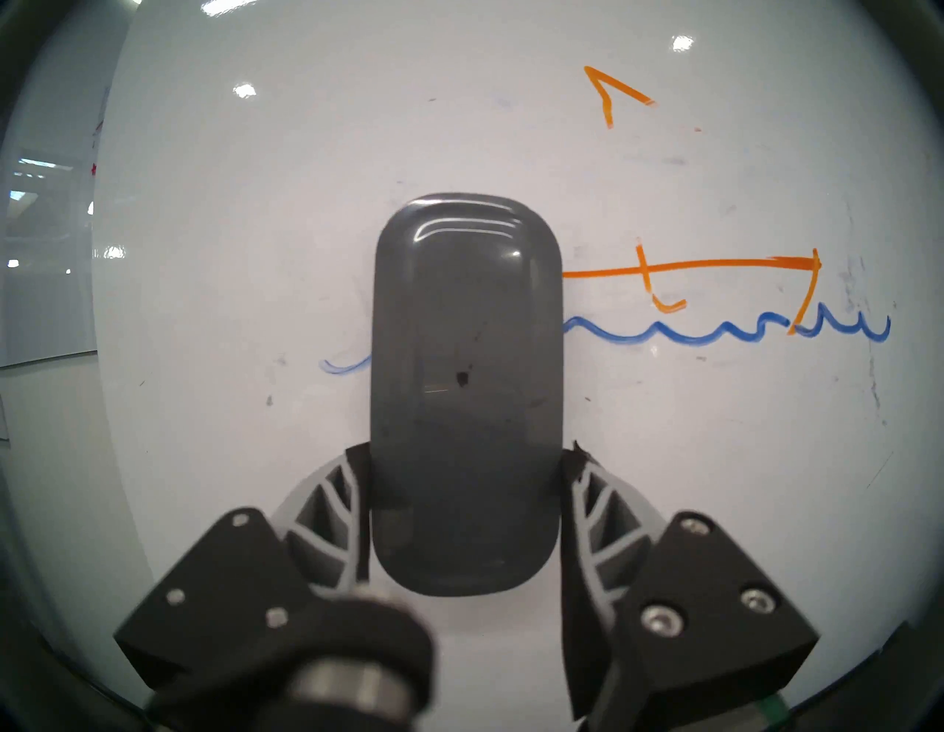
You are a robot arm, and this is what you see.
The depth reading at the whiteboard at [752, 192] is 122 millimetres.
